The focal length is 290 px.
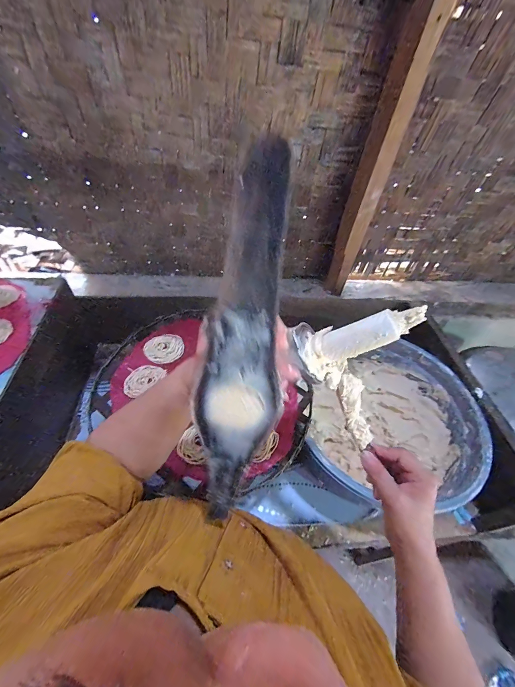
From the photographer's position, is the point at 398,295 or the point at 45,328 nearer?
the point at 45,328

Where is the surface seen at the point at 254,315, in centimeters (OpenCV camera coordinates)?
(-0.2, -1.7, 17.0)

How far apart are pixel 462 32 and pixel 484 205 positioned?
18.28 inches

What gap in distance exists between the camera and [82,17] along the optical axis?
499mm

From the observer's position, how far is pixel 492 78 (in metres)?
0.62

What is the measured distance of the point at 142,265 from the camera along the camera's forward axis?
0.92m

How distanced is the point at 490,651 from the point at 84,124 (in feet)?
6.68

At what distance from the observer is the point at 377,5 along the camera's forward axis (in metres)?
0.51

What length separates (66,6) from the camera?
49.4cm

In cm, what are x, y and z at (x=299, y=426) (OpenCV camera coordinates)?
(7.4, 14.9, 51.7)

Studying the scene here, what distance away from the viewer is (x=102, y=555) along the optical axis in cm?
21.9

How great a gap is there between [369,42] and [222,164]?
35.7 cm

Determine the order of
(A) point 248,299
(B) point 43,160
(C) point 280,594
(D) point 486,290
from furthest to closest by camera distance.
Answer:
(D) point 486,290 > (B) point 43,160 > (C) point 280,594 > (A) point 248,299

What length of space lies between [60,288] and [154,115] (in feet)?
1.40

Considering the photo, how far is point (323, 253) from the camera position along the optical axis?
0.91 meters

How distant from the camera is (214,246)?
2.843 ft

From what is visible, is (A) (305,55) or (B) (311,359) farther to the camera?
(A) (305,55)

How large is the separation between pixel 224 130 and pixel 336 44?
0.26m

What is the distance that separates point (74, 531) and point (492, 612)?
1572 mm

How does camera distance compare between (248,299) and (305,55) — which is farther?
(305,55)

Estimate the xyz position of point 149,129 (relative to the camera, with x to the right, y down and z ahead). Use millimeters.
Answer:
(-234, -461, 624)

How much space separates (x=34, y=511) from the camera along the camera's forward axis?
0.23m

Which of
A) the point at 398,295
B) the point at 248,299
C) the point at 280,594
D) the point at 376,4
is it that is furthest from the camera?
the point at 398,295
